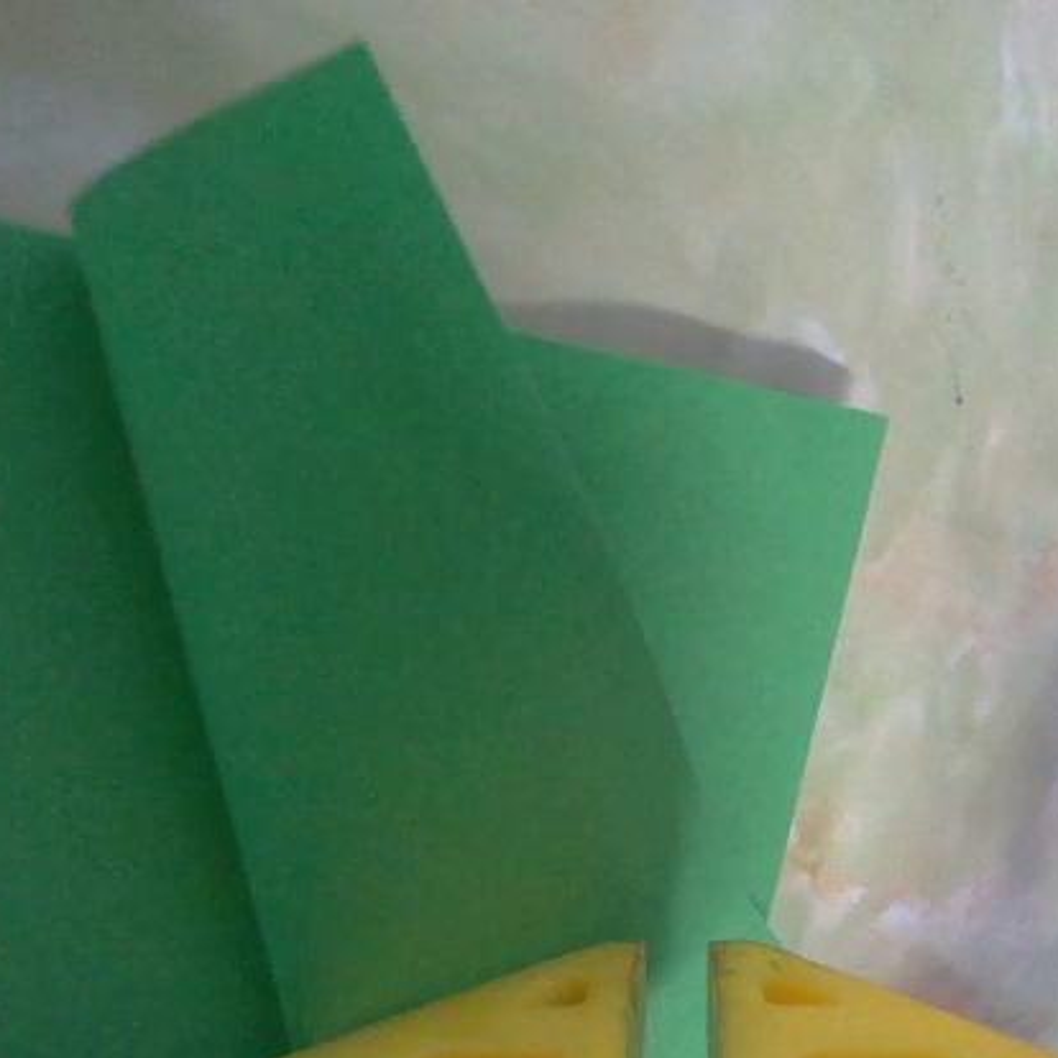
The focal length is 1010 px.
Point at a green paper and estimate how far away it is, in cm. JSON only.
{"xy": [445, 742], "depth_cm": 7.3}
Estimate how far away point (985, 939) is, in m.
0.186
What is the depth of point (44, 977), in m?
0.060
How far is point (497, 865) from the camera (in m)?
0.079
